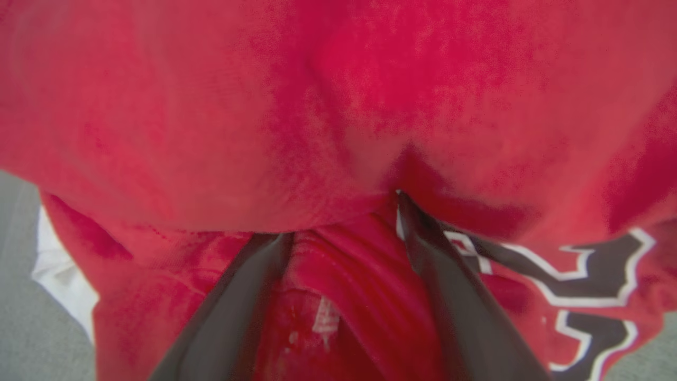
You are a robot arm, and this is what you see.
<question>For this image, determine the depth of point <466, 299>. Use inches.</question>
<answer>Somewhere near 2.4 inches.</answer>
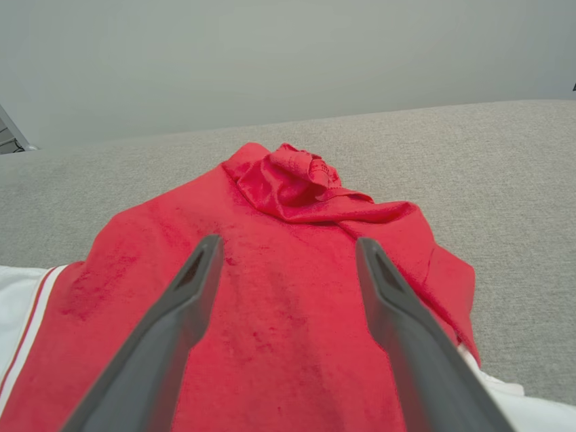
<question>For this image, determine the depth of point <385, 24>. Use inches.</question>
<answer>Somewhere near 20.9 inches.</answer>
